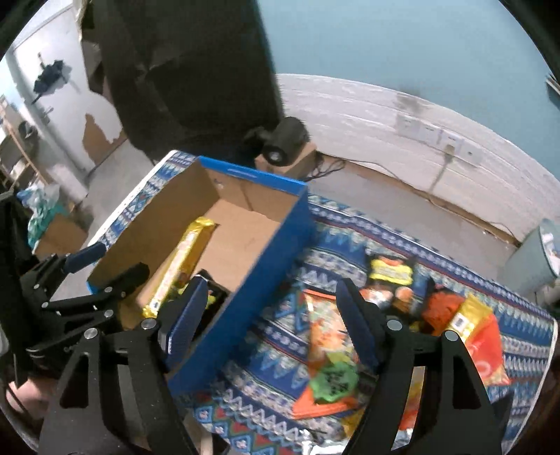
Measured point to point, the surface at column 385, row 212 and the surface at column 421, row 195 are 206 mm apart.
The range from the camera to the surface at column 421, row 195 is 744 mm.
A straight line from the surface at column 395, row 221 to the surface at column 250, row 249 would be 632 mm long.
